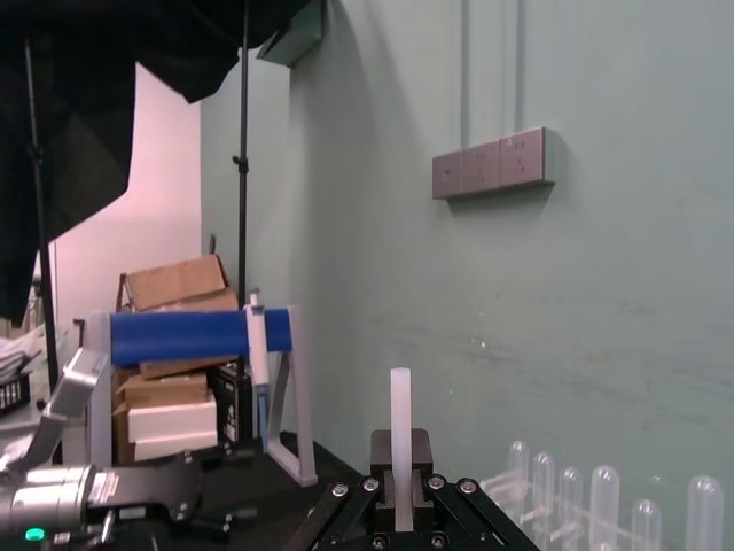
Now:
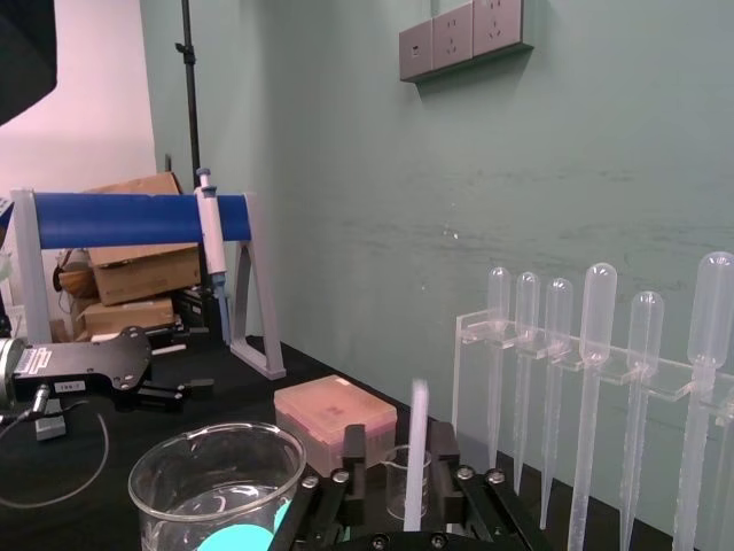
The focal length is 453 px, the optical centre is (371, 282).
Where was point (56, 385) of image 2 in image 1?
[121, 511]
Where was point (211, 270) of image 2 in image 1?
[255, 381]
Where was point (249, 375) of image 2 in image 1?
[282, 481]
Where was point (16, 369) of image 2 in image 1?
[90, 496]
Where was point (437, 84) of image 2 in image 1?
[467, 204]
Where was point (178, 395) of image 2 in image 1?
[226, 526]
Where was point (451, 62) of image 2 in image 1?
[479, 189]
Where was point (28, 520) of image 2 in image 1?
out of view
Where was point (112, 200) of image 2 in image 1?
[174, 318]
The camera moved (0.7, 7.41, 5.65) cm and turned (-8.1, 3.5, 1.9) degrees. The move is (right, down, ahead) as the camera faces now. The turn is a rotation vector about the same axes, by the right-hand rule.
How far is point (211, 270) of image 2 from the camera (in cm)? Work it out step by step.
Same point in image 1: (255, 381)
Lens distortion: small
Without the rotation = (255, 381) rotated by (8.1, -3.5, -1.9) degrees = (230, 321)
Disparity in y = 321 - 270 = 51 px
Pixels from centre = 321 - 282 = 39 px
Depth = (focal length * move down - pixels from centre * move ahead) / disparity = (453 * 7.41 - 39 * 5.65) / 51 = (3356.73 - 220.35) / 51 = 3136.38 / 51 = 61.5 cm
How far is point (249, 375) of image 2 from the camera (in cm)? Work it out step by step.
Same point in image 1: (282, 481)
Lens distortion: small
Without the rotation = (282, 481) rotated by (8.1, -3.5, -1.9) degrees = (264, 414)
Disparity in y = 414 - 375 = 39 px
Pixels from centre = 414 - 282 = 132 px
Depth = (focal length * move down - pixels from centre * move ahead) / disparity = (453 * 7.41 - 132 * 5.65) / 39 = (3356.73 - 745.8) / 39 = 2610.93 / 39 = 66.9 cm
